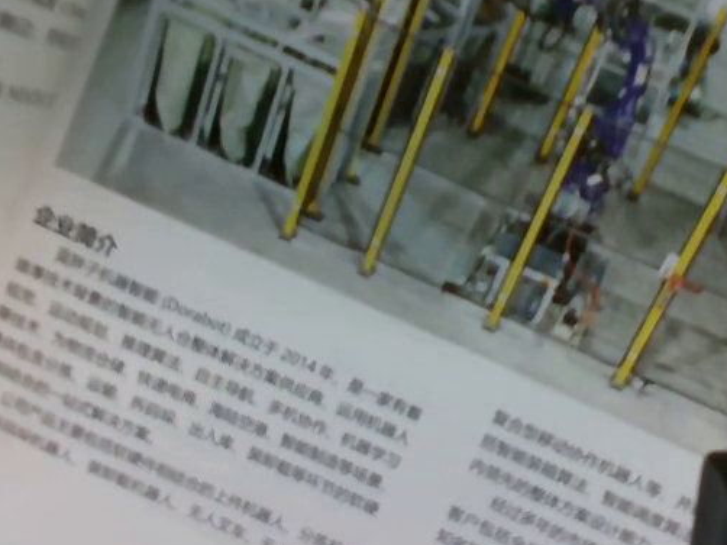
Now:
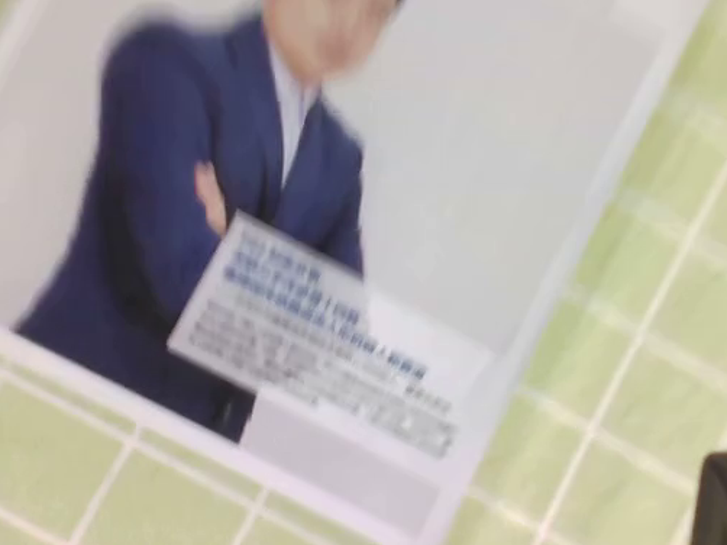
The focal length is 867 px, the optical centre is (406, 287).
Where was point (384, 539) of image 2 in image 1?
out of view
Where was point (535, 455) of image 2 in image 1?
out of view
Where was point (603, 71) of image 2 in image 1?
out of view
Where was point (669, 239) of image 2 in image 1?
out of view
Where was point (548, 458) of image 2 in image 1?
out of view
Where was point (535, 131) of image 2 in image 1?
out of view
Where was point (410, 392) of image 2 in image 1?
out of view
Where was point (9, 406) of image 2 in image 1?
out of view
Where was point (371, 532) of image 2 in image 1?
out of view
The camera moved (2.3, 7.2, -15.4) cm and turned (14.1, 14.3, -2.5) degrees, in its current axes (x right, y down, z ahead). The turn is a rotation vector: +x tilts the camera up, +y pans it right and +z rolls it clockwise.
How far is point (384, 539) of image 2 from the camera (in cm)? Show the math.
Same point in image 1: out of view, so can't triangulate
Depth ≈ 30.9 cm
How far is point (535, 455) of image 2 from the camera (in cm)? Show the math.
Same point in image 1: out of view, so can't triangulate
Depth ≈ 32.2 cm
